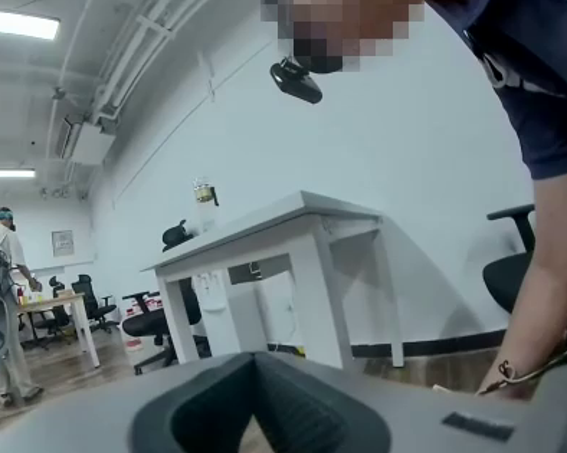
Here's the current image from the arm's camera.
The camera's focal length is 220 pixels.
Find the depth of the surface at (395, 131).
The depth is 1.017 meters.
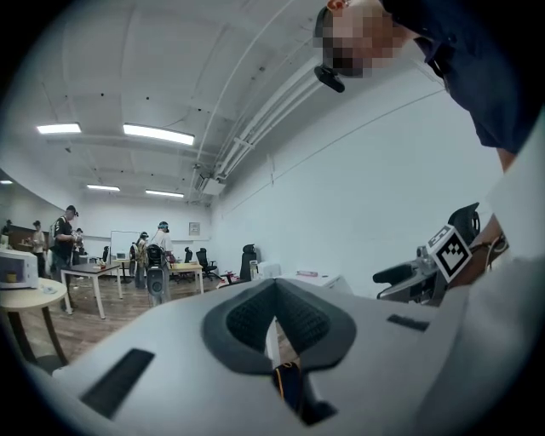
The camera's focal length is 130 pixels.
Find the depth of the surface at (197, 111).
The depth is 1.836 meters.
